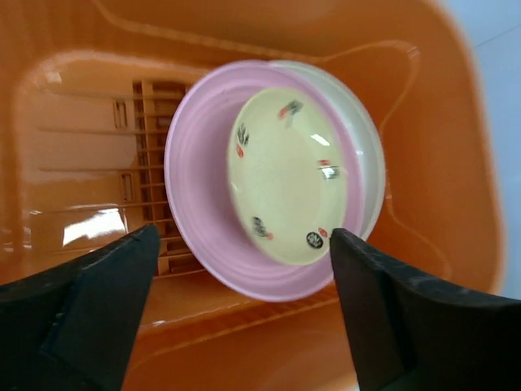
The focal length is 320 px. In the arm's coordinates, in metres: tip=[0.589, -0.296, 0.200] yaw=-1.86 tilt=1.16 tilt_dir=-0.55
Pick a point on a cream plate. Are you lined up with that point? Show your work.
Cream plate: pixel (286, 173)
Where the gripper would land if lowered vertically: (182, 244)
Gap right in the image ~ 0.091 m
Gap up in the image ~ 0.066 m
Image right, in the arm's axes = (cos(yaw), sin(yaw)) = (cos(-1.86), sin(-1.86)) = (-0.285, -0.958)
Image up, in the arm's axes = (-sin(yaw), cos(yaw)) = (0.958, -0.285)
Move = gap right * image right + gap up * image up = 0.091 * (-0.285, -0.958) + 0.066 * (0.958, -0.285) = (0.037, -0.106) m
New position = tip + move = (0.589, -0.296) + (0.037, -0.106) = (0.626, -0.402) m
Distance to move = sqrt(0.037**2 + (-0.106)**2) = 0.112 m
Lined up (within 0.02 m)? 0.112 >= 0.02, so no
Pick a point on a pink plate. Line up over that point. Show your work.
Pink plate: pixel (199, 199)
Where the gripper would land if lowered vertically: (182, 244)
Gap right in the image ~ 0.014 m
Gap up in the image ~ 0.034 m
Image right, in the arm's axes = (cos(yaw), sin(yaw)) = (cos(-1.86), sin(-1.86)) = (-0.285, -0.958)
Image up, in the arm's axes = (-sin(yaw), cos(yaw)) = (0.958, -0.285)
Move = gap right * image right + gap up * image up = 0.014 * (-0.285, -0.958) + 0.034 * (0.958, -0.285) = (0.029, -0.023) m
New position = tip + move = (0.589, -0.296) + (0.029, -0.023) = (0.618, -0.319) m
Distance to move = sqrt(0.029**2 + (-0.023)**2) = 0.037 m
Lined up before the move (within 0.02 m)? 0.037 >= 0.02, so no
